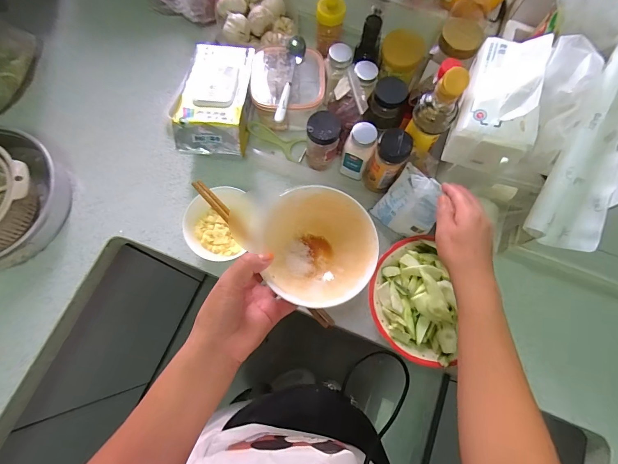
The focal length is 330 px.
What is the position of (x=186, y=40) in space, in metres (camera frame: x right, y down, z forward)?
(-0.271, -0.424, 0.724)

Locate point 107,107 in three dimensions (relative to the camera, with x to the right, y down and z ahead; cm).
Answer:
(-41.6, -25.8, 67.5)

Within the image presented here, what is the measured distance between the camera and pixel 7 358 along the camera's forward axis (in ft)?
1.762

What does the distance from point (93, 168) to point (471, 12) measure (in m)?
0.729

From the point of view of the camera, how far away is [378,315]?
53.0cm

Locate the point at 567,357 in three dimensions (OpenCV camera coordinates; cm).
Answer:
(42.6, 20.7, 53.8)

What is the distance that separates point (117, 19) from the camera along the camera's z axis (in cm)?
71.3

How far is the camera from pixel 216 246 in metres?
0.561

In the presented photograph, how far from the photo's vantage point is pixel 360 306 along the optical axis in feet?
1.877

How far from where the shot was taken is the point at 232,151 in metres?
0.572

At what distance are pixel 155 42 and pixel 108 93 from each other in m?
0.157

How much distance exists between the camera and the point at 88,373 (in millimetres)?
660

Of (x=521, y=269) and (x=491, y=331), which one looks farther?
(x=521, y=269)

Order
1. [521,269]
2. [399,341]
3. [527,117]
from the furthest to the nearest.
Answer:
[521,269] > [399,341] > [527,117]

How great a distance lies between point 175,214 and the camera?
0.611 meters

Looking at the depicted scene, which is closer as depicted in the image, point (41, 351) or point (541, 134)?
point (541, 134)

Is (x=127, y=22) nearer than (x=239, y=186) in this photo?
No

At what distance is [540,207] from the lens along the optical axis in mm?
427

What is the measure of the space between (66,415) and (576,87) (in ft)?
3.274

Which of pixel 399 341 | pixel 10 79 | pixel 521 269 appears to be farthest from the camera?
pixel 10 79

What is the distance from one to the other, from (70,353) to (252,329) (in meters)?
0.520

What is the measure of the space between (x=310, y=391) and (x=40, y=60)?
85.5cm

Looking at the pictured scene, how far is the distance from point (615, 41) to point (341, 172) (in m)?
0.419
